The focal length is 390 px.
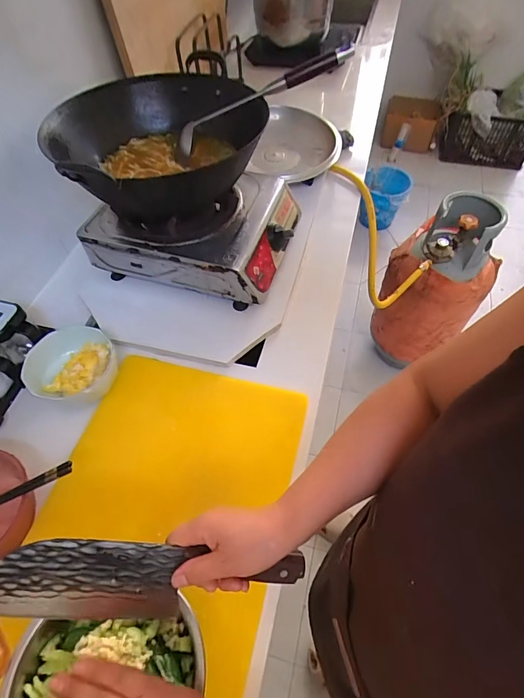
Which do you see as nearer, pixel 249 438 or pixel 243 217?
pixel 249 438

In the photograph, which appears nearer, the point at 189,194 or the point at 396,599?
the point at 396,599

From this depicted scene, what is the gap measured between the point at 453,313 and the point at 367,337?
470 mm

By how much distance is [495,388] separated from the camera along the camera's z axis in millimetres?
260

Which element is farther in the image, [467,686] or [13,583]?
[13,583]

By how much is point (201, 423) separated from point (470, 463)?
1.448 feet

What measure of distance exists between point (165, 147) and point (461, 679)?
837mm

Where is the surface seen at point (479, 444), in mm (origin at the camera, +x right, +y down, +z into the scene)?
(144, 63, 259)

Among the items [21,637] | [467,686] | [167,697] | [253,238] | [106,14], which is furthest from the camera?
[106,14]

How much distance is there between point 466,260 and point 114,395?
108.3 cm

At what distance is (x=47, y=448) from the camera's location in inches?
24.64

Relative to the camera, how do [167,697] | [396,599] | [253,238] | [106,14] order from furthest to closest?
[106,14]
[253,238]
[167,697]
[396,599]

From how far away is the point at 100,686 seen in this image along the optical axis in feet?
1.13

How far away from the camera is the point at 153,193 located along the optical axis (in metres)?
0.57

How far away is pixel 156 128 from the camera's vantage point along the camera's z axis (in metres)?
0.77

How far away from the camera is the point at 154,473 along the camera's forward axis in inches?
23.32

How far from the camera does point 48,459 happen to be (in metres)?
0.62

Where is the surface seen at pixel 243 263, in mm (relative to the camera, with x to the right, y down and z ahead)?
(-32, -149, 686)

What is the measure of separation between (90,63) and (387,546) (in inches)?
43.68

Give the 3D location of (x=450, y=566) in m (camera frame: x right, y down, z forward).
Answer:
(0.124, 0.143, 0.257)

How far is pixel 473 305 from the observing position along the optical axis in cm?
124.8

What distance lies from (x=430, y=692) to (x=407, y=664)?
29 millimetres

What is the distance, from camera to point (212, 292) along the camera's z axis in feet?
2.43
